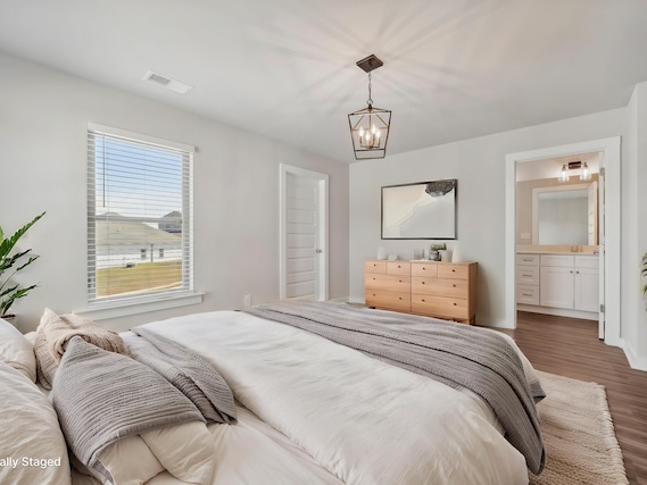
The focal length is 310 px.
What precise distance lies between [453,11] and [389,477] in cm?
237

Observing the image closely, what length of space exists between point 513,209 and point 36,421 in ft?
15.1

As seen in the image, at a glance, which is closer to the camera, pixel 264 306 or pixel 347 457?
pixel 347 457

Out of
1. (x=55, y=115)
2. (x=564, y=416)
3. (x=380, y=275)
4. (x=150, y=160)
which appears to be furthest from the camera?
(x=380, y=275)

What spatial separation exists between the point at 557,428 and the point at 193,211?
360 centimetres

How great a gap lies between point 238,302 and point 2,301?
2081mm

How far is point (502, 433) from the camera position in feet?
4.07

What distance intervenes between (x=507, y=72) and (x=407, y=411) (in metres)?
2.80

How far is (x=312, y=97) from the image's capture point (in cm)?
306

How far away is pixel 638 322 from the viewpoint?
113 inches

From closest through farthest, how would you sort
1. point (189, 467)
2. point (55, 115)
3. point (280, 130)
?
point (189, 467) < point (55, 115) < point (280, 130)

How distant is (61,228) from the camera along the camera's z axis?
8.64 feet

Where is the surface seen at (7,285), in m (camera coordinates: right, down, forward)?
(-2.45, 0.34, 2.39)

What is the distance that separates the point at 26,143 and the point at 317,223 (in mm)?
3586

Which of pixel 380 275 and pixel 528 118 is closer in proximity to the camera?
pixel 528 118

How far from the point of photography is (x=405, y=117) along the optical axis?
11.8 ft

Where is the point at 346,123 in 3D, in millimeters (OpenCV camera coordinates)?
(269, -1434, 3751)

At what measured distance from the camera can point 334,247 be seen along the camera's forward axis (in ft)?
17.7

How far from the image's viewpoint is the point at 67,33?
213 cm

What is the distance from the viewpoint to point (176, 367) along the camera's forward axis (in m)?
1.19

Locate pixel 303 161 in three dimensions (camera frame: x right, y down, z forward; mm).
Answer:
(-320, -1238, 4782)

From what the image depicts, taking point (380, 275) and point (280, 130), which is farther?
point (380, 275)

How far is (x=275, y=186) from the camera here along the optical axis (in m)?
4.36
